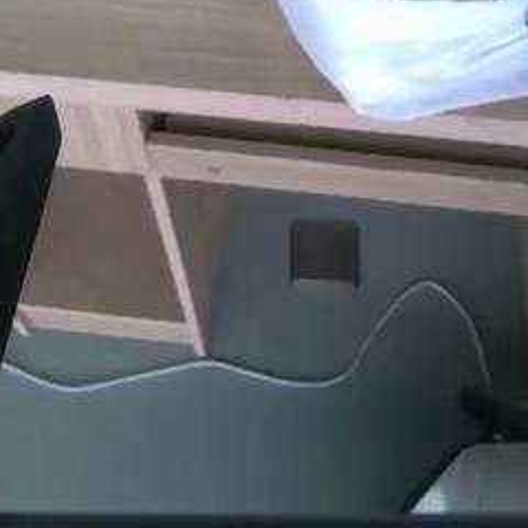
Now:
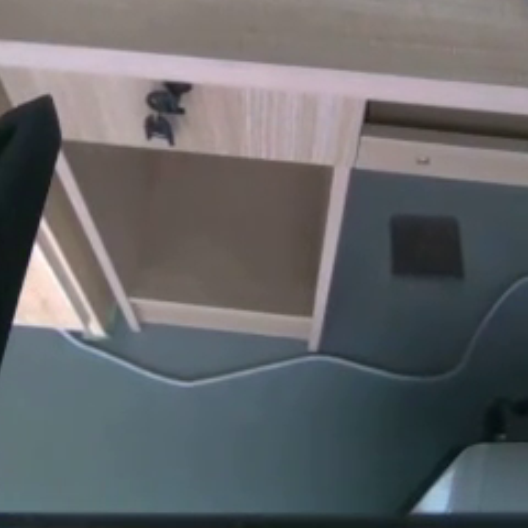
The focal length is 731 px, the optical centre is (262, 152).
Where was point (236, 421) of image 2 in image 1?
[118, 426]
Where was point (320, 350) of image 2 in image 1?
[208, 356]
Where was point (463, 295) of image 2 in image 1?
[357, 301]
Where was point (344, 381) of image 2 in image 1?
[229, 387]
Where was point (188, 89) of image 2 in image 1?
out of view
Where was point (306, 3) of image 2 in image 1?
[72, 11]
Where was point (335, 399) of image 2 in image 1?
[219, 404]
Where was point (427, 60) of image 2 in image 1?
[179, 68]
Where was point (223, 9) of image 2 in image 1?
out of view
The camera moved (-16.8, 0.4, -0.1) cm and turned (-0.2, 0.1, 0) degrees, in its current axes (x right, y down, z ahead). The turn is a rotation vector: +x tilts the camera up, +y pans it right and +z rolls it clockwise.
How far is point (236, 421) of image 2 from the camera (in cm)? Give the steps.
Same point in image 1: (118, 426)
Lens distortion: small
With the camera's turn undone = (118, 426) rotated by (0.2, -0.1, 0) degrees = (117, 423)
Parallax in x = 117 - 236 = -119 px
Pixels from centre = 117 - 262 = -145 px
Depth = (focal length * move right - pixels from centre * move ahead) / parallax = (731 * (-16.8) - (-145) * (-0.1)) / (-119) = (-12280.8 - 14.5) / (-119) = -12295.3 / (-119) = 103.3 cm
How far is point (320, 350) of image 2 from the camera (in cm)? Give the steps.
Same point in image 1: (208, 356)
Lens distortion: small
With the camera's turn undone = (208, 356) rotated by (0.2, -0.1, 0) degrees = (207, 353)
Parallax in x = 207 - 320 = -113 px
Pixels from centre = 207 - 262 = -55 px
Depth = (focal length * move right - pixels from centre * move ahead) / parallax = (731 * (-16.8) - (-55) * (-0.1)) / (-113) = (-12280.8 - 5.5) / (-113) = -12286.3 / (-113) = 108.7 cm
